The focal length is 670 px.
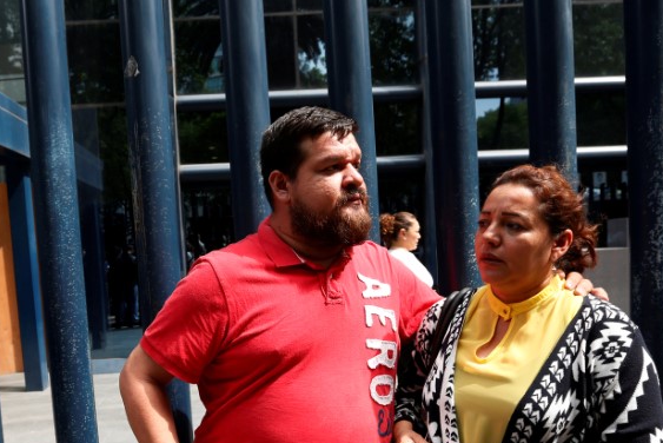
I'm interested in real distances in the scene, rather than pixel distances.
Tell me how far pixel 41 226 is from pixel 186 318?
62cm

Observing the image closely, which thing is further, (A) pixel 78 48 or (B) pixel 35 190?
(A) pixel 78 48

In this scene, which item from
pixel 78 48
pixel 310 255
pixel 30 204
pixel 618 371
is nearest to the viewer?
pixel 618 371

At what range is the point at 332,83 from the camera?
6.49 ft

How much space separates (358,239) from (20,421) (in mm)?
6320

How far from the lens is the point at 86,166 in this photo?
10.2 metres

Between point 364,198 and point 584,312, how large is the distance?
0.61m

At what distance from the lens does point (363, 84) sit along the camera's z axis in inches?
77.0

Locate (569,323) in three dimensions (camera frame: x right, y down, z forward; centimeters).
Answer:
(54, 23, 155)

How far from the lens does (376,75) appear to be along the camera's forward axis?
12.1 metres

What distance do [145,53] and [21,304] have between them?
779 centimetres

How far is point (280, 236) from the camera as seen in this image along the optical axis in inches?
72.2

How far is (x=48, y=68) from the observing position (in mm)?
1912

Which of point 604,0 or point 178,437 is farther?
point 604,0

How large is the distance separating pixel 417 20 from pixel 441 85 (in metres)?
10.5

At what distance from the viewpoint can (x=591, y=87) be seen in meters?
12.2

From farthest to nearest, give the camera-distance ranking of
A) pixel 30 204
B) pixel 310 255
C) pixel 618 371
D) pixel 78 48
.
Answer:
pixel 78 48 → pixel 30 204 → pixel 310 255 → pixel 618 371

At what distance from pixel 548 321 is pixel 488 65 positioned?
11.3 meters

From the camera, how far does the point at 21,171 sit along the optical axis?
8.58 m

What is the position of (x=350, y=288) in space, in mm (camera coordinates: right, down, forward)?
(50, 181, 1804)

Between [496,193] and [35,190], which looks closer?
[496,193]

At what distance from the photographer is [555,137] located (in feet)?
6.35

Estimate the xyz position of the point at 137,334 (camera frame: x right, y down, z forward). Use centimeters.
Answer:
(-333, 192, 1115)
